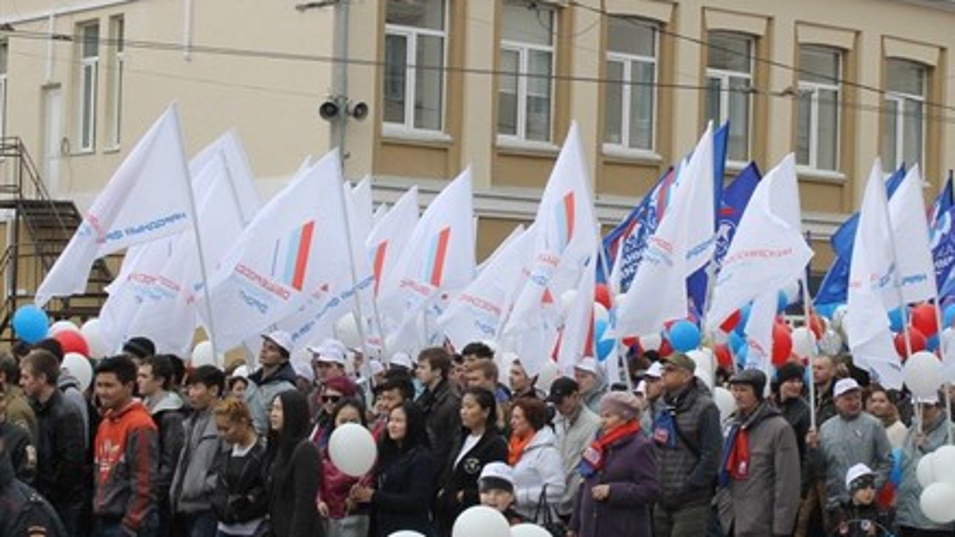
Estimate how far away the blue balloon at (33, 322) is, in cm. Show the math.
Opposite edges: (30, 304), (30, 344)
Physical size: about 31.2 cm
Apparent size = 344 - 304 = 40 px
Focal length: about 2160 px
Distance = focal length * physical size / apparent size = 2160 * 31.2 / 40 = 1684.8 cm
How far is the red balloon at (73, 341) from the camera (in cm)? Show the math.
Opposite edges: (53, 338), (87, 342)
Physical size: about 26.0 cm
Apparent size = sqrt((87 - 53)^2 + (342 - 338)^2) = 34 px
Distance = focal length * physical size / apparent size = 2160 * 26.0 / 34 = 1651.8 cm
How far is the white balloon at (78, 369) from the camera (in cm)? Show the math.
Opposite edges: (63, 355), (90, 385)
Physical size: about 28.4 cm
Apparent size = sqrt((90 - 63)^2 + (385 - 355)^2) = 40 px
Distance = focal length * physical size / apparent size = 2160 * 28.4 / 40 = 1533.6 cm
